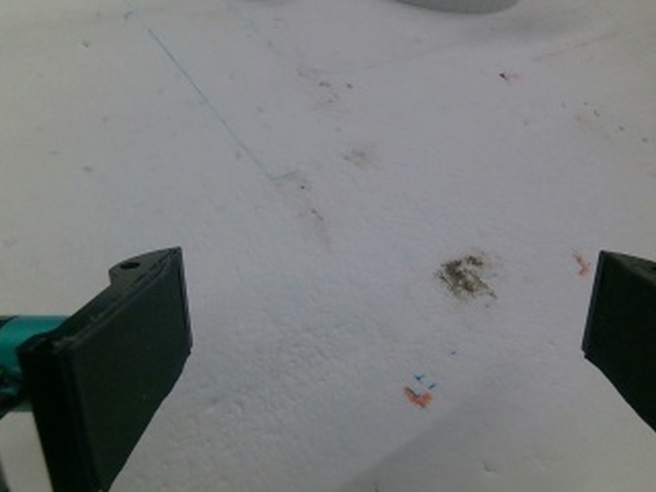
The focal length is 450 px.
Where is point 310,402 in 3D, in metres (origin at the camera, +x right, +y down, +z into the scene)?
(-0.005, 0.048, 0.137)

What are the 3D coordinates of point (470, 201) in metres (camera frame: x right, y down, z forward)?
(0.064, -0.020, 0.199)

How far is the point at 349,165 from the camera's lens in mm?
201

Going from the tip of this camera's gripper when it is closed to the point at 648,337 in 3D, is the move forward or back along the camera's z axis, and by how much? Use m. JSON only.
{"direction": "back", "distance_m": 0.034}

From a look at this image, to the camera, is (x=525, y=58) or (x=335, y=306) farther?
(x=525, y=58)

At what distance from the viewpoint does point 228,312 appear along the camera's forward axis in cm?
15.1

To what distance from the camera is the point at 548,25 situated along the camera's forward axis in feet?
1.044

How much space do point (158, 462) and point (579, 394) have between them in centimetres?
13.6

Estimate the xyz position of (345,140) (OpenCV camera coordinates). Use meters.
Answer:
(0.008, -0.050, 0.211)

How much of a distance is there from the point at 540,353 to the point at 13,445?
0.519 feet

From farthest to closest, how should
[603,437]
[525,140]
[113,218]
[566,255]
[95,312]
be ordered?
1. [525,140]
2. [566,255]
3. [113,218]
4. [603,437]
5. [95,312]

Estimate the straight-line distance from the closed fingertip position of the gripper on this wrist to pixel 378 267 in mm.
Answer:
58

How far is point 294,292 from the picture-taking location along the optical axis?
15.9 centimetres

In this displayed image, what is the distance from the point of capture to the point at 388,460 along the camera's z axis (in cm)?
13.0

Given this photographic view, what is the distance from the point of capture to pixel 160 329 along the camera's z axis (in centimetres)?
8.4

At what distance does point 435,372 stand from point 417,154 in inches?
4.23

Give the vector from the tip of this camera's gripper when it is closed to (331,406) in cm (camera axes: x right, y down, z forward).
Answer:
(-1.2, 4.2, 2.4)

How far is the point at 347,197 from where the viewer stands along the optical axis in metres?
0.189

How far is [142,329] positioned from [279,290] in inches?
3.27

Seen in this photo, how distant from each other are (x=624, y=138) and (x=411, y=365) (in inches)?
7.85

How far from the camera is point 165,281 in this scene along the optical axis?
8.6cm

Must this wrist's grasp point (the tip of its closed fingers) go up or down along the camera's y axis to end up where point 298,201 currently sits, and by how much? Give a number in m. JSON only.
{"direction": "up", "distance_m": 0.026}

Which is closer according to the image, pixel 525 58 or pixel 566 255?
pixel 566 255

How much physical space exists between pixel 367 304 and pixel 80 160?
0.128m

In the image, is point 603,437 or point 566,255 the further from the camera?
point 566,255

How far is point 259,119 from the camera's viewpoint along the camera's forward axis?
0.211 meters

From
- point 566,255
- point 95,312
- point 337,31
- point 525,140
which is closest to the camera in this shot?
point 95,312
